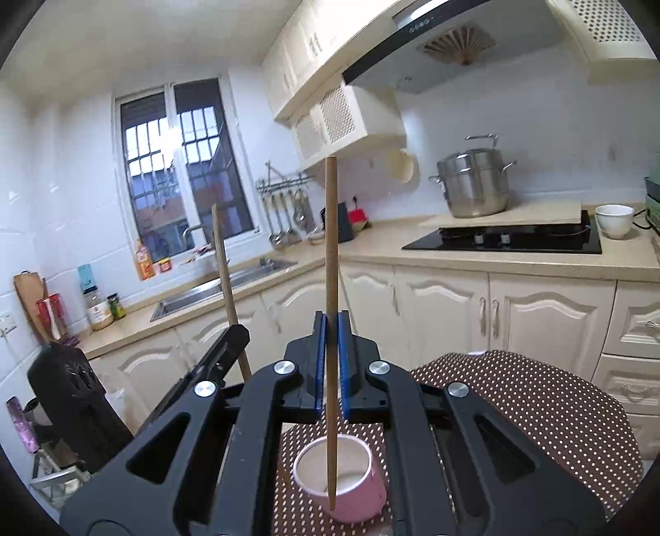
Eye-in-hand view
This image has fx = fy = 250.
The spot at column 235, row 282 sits 1.21m from the camera.
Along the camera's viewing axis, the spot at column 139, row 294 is 1.20m out.
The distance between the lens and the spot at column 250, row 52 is 1.33m.
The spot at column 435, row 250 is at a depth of 0.83m.
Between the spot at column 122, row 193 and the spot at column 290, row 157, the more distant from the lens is the spot at column 290, row 157.
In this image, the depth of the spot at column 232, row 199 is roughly 1.62m.
